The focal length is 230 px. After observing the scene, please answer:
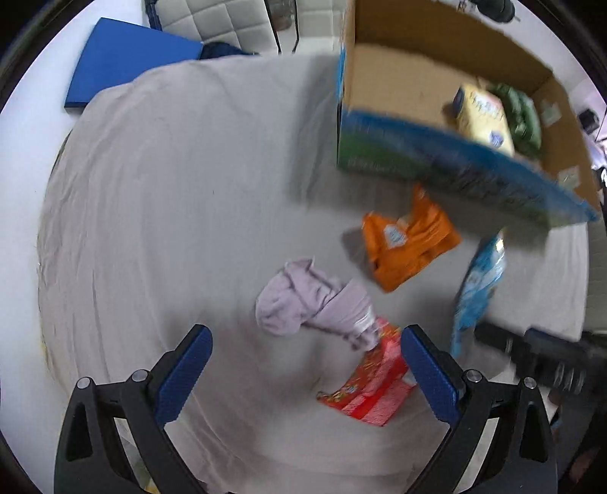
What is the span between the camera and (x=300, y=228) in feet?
0.74

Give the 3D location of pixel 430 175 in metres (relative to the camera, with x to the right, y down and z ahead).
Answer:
(0.124, -0.082, 0.197)

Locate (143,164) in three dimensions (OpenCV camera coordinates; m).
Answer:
(-0.227, -0.132, 0.250)

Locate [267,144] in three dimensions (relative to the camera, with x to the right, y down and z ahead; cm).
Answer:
(-4.2, -12.8, 23.7)

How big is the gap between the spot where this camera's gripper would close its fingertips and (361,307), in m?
0.09

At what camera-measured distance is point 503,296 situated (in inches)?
7.83

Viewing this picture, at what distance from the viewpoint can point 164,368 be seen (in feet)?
0.23

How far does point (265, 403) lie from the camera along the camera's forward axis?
21.3cm

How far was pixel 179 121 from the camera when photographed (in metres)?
0.25

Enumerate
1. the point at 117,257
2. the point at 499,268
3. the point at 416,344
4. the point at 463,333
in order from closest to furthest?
the point at 416,344, the point at 499,268, the point at 463,333, the point at 117,257

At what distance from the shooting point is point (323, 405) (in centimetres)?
20.8

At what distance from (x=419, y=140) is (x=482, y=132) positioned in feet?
0.37

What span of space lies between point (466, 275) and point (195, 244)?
0.30 metres

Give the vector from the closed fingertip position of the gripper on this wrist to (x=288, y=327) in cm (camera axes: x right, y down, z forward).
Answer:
(-1.6, 3.2, 8.6)

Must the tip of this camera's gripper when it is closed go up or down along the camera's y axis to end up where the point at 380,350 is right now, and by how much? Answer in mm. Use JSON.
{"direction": "down", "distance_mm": 50}

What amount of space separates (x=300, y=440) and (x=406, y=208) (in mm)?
281

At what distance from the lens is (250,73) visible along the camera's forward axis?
24.9 cm

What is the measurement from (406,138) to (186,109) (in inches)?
11.67

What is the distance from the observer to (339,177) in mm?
227

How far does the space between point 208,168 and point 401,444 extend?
1.316ft

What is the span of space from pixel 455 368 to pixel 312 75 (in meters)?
0.34

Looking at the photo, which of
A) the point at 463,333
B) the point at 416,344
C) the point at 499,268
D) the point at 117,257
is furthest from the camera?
the point at 117,257

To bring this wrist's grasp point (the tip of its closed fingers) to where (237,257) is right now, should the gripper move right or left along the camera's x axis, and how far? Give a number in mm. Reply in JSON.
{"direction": "left", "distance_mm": 68}

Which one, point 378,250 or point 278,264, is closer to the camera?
point 378,250

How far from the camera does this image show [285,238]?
22.6cm

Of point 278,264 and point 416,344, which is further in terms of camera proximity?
point 278,264
